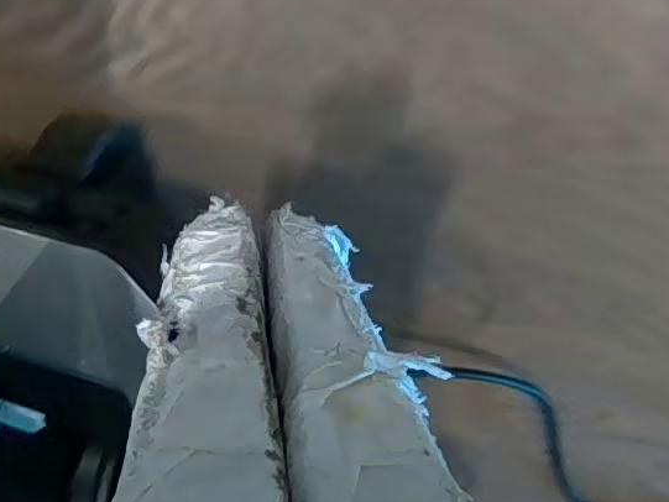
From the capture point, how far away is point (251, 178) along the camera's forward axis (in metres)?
0.69

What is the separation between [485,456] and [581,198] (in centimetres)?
25.8

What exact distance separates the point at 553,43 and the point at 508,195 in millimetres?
115

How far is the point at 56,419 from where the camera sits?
0.53 m

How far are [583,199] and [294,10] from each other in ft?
0.84

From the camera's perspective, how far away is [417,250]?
2.233ft

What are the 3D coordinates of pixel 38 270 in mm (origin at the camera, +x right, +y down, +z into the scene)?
(-185, 12, 476)

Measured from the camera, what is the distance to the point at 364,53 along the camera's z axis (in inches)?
24.59

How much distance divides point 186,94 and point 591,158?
0.32 m

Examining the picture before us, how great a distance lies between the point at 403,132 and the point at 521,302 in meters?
0.17

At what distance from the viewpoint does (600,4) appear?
57.7 cm

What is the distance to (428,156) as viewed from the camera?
0.65 metres

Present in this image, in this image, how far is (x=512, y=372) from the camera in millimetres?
709

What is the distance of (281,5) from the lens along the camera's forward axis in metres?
0.62

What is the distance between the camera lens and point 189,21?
0.65 meters

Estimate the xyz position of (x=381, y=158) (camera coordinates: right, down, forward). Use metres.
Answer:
(0.033, -0.072, 0.655)

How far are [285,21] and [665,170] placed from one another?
293 millimetres

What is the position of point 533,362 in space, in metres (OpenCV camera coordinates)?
(0.159, 0.094, 0.699)
